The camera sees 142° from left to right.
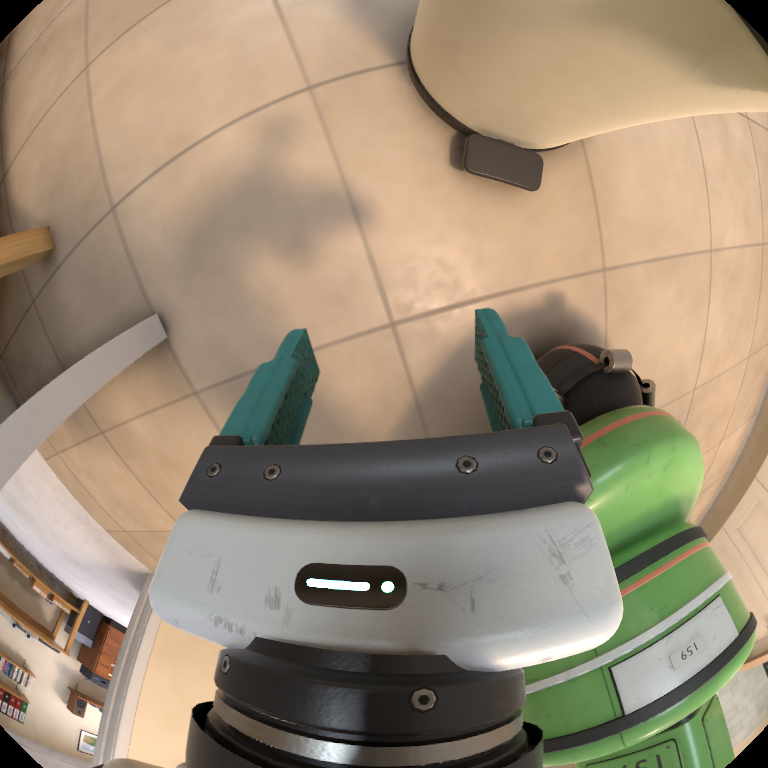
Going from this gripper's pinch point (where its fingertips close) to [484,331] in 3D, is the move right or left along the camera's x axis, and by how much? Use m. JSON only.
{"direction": "right", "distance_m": 0.038}

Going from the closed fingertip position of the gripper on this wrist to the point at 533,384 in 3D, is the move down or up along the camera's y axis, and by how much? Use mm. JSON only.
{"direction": "down", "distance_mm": 21}

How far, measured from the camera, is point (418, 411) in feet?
1.513

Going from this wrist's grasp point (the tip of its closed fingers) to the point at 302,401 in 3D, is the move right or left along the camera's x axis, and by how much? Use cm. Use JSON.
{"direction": "left", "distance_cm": 4.1}

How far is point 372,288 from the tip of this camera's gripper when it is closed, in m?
0.240

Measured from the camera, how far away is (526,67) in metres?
0.112

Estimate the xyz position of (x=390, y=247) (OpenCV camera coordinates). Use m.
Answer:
(0.008, -0.164, 0.347)

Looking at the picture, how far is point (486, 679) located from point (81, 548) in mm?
1833

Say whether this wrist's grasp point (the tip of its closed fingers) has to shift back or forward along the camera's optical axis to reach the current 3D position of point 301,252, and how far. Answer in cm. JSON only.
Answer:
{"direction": "forward", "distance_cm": 19.3}

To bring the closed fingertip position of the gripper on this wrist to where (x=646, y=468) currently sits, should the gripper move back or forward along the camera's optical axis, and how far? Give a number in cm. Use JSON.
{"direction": "forward", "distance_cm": 4.2}

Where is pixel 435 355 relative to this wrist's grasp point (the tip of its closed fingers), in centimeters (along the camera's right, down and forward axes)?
(6.6, -1.8, 26.6)

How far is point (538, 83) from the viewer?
12.3 cm

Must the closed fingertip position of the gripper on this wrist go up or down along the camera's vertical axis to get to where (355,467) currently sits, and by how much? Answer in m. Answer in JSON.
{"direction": "down", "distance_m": 0.039}

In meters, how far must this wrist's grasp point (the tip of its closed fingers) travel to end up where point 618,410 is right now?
0.260

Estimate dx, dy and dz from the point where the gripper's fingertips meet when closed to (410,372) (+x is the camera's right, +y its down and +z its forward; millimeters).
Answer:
(33, 5, 277)

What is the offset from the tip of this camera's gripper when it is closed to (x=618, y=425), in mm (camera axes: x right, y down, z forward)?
(217, 60, 80)

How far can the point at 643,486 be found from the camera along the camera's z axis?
20.2cm

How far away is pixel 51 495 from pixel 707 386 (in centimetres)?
211.9

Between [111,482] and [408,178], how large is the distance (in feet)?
3.003

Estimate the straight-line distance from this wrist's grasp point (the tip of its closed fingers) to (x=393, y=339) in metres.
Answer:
0.256
